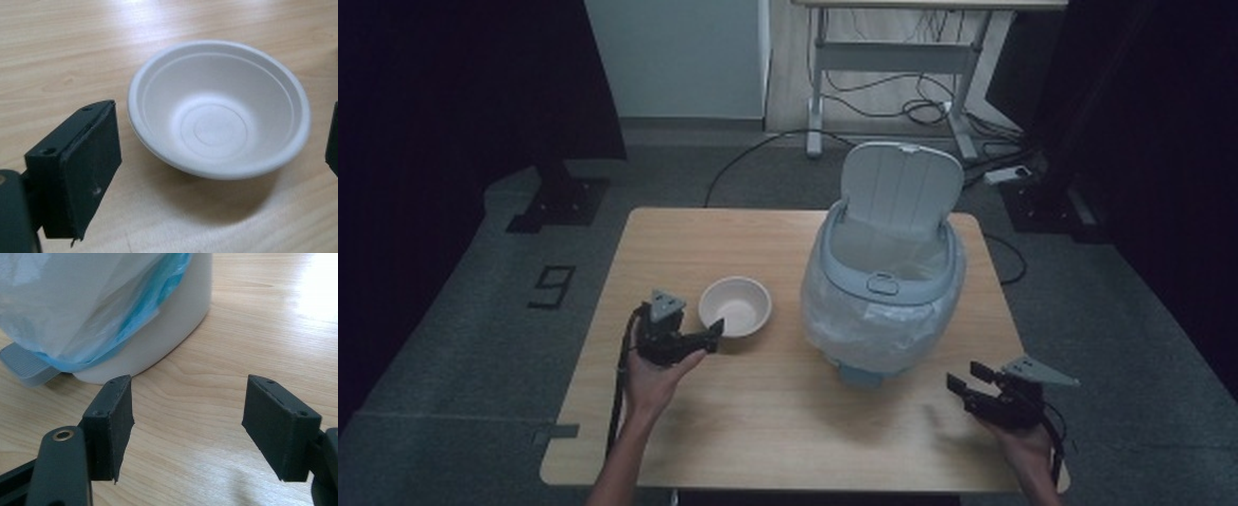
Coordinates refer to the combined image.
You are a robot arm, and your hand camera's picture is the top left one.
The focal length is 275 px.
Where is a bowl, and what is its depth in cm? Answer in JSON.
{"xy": [219, 108], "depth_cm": 25.0}
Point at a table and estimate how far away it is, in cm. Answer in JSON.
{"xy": [34, 51], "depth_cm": 28.1}
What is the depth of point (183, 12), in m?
0.351
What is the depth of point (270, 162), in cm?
16.8
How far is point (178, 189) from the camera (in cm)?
20.1
